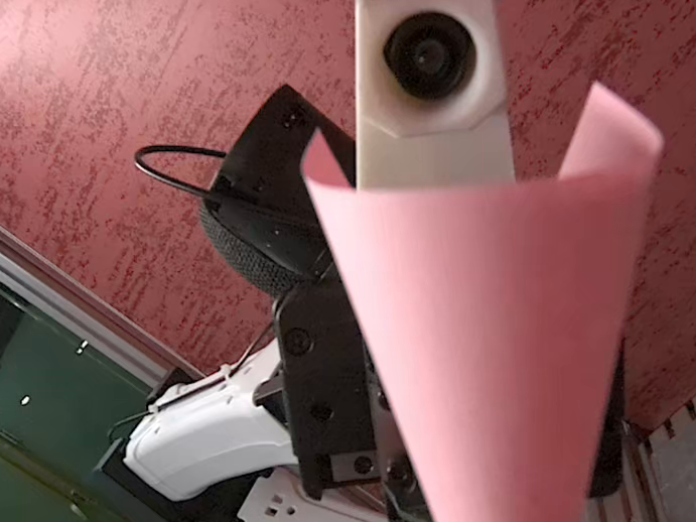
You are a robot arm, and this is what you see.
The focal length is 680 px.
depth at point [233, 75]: 27 in
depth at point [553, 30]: 24 in
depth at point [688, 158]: 25 in
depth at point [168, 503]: 19 in
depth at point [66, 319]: 32 in
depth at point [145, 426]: 18 in
